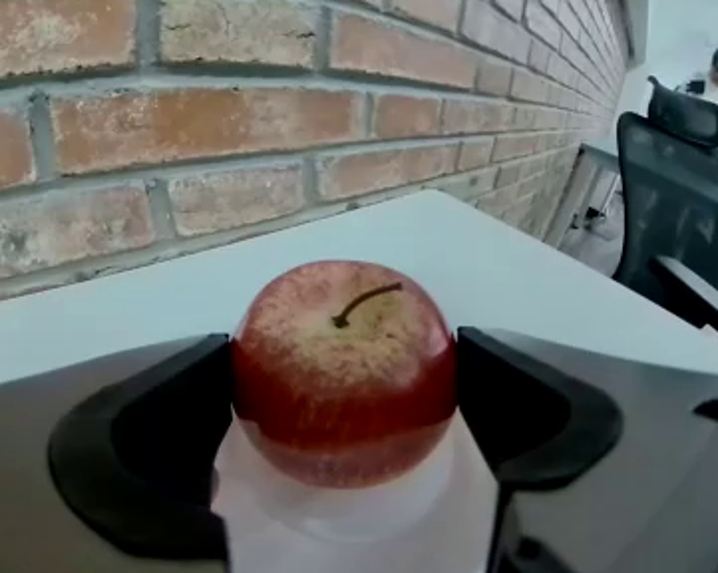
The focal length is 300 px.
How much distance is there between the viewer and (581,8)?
0.423m

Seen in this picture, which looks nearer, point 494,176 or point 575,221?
point 494,176

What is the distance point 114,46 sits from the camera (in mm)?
94

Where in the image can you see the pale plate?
(351, 570)

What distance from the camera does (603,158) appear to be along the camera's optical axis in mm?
982

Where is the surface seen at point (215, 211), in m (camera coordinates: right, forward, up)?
(-0.103, 0.197, 0.050)

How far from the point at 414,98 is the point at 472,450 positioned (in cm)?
29.2

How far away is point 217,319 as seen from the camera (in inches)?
6.74

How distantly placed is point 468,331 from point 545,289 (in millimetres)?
175

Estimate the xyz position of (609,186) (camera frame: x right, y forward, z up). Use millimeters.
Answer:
(2214, 2097, 731)

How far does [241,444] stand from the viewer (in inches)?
5.68

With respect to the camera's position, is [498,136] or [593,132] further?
[593,132]

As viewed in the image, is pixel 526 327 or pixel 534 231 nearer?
pixel 526 327

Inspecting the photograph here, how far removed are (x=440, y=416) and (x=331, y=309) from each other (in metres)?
0.053

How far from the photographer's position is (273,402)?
0.089 m

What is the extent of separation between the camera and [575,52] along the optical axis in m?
0.512

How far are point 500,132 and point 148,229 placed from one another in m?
0.499

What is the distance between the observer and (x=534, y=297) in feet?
0.752

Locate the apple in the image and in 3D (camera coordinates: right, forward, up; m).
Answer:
[345, 369], at (-0.004, 0.090, -0.024)
